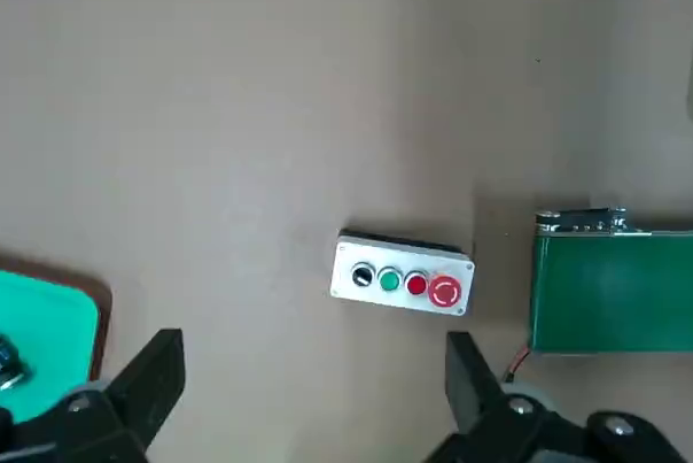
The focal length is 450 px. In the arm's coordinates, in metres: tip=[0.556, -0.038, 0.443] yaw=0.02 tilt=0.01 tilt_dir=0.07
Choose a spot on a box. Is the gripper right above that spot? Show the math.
Box: at (400, 279)
Going straight down, the gripper lands at: (337, 189)
Error right in the picture ≈ 0.077 m
Error up in the picture ≈ -0.101 m
Picture right, in the arm's axes = (cos(yaw), sin(yaw)) = (cos(0.02), sin(0.02)) = (1.000, 0.020)
Picture up, in the arm's axes = (-sin(yaw), cos(yaw)) = (-0.020, 1.000)
Move = error right × picture right + error up × picture up = 0.077 × (1.000, 0.020) + (-0.101) × (-0.020, 1.000) = (0.079, -0.099) m
Target = tip + move = (0.556, -0.038) + (0.079, -0.099) = (0.635, -0.137) m
Distance to move = √(0.079² + (-0.099)²) = 0.127 m
Lined up (within 0.02 m)? 0.127 ≥ 0.02, so no
